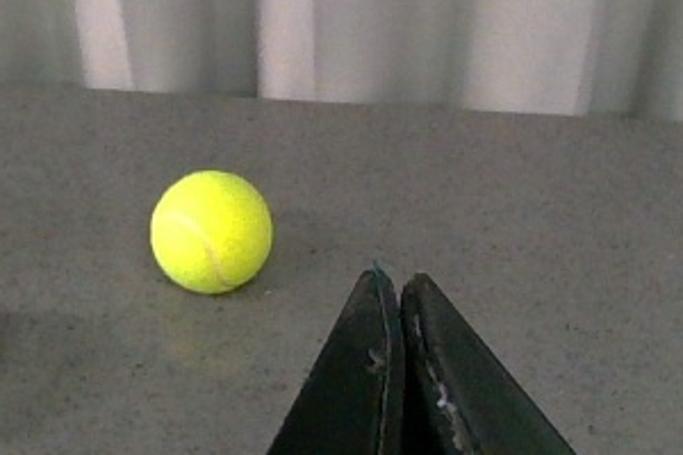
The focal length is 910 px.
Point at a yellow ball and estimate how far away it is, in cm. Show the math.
Pixel: (212, 230)
Opposite edges: (169, 275), (255, 188)
Size in pixels = sqrt((255 - 169)^2 + (275 - 188)^2) = 122 px
True size: about 6.7 cm
Distance = focal length * true size / size in pixels = 910 * 6.7 / 122 = 50.0 cm
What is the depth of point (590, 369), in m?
0.469
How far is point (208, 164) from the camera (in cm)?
63.0
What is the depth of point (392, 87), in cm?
72.0
